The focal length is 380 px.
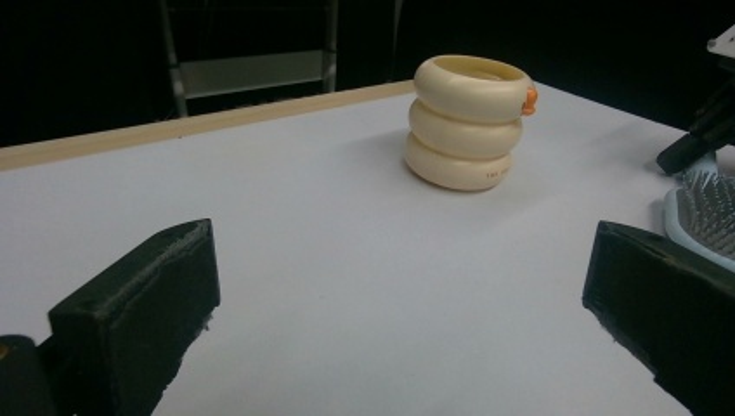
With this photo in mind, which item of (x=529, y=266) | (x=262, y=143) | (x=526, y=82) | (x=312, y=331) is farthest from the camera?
(x=262, y=143)

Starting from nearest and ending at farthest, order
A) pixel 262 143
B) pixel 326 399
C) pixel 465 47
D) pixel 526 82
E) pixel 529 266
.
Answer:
pixel 326 399
pixel 529 266
pixel 526 82
pixel 262 143
pixel 465 47

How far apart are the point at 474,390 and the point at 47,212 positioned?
0.298m

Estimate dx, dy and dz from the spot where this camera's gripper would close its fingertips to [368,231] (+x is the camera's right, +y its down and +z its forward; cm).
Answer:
(-0.9, 1.1, 16.7)

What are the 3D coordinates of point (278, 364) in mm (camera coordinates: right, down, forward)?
(-43, 78, 185)

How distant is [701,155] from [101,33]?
144.2cm

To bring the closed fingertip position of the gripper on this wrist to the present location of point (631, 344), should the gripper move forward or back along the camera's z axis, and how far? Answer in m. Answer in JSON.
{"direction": "back", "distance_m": 0.038}

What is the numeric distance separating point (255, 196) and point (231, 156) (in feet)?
0.238

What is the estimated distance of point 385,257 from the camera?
0.848 feet

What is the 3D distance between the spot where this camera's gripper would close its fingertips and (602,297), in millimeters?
53

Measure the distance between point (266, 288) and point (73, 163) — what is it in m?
0.225

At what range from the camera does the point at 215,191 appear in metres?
0.302

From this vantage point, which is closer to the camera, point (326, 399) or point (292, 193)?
point (326, 399)

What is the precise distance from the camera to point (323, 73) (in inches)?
73.36

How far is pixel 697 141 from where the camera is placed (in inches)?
15.29

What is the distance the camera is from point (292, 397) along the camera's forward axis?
0.172 meters

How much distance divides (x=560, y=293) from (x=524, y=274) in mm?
25

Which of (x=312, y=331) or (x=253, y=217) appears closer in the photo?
(x=312, y=331)

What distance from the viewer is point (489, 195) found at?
0.341 metres

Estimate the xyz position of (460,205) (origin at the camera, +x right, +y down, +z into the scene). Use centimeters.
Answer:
(8.1, -0.1, 32.2)

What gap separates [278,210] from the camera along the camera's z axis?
0.951 feet

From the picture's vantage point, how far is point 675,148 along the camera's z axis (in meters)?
0.400

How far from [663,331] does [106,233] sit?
11.45 inches

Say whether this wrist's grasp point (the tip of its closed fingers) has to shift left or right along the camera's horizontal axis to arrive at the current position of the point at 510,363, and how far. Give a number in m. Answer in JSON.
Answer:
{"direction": "right", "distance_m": 0.066}

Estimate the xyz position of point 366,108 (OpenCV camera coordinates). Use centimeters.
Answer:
(0.1, -12.8, 48.9)

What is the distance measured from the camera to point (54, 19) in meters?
1.064

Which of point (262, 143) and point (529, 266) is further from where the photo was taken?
point (262, 143)
